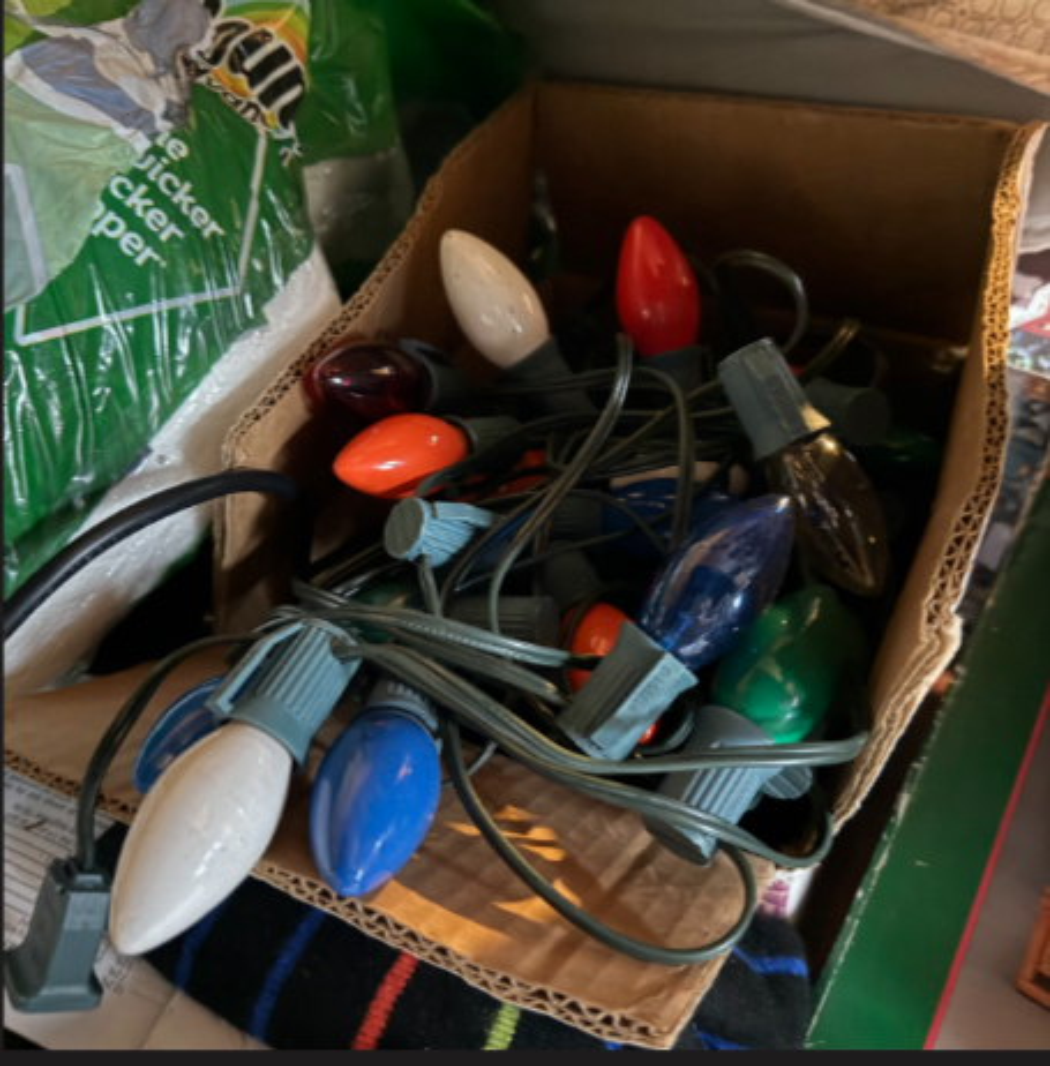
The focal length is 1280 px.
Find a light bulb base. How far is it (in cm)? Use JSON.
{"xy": [711, 783], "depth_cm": 31.4}
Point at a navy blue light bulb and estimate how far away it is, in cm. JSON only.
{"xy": [375, 792], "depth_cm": 30.8}
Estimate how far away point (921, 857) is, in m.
0.392
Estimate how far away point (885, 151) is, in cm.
41.1
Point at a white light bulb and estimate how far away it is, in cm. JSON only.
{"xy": [197, 834], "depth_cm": 29.7}
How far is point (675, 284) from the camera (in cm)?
40.2
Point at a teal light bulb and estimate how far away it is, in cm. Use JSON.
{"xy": [792, 663], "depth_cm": 32.6}
